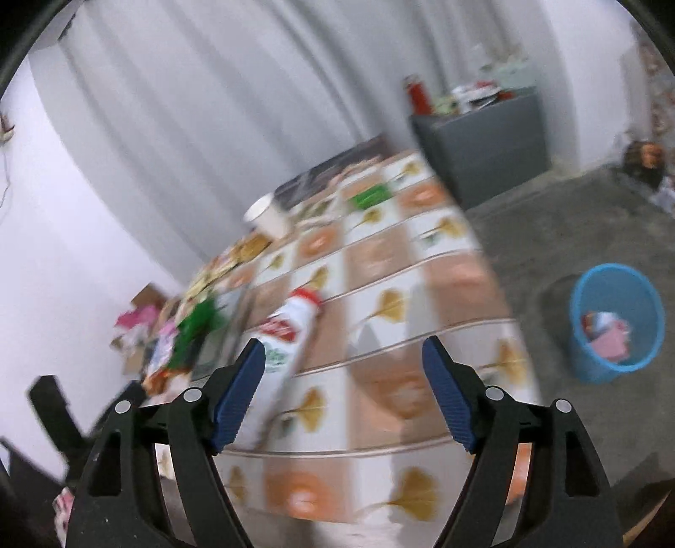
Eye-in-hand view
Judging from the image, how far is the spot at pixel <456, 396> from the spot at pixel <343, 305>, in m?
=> 0.237m.
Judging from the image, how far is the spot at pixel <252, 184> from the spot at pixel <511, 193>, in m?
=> 1.224m.
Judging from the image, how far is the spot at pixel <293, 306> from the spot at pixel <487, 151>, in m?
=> 0.970m.
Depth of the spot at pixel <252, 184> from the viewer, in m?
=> 1.189m.
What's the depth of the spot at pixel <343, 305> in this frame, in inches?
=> 12.3in.
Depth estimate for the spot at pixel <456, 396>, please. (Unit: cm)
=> 7.9cm.
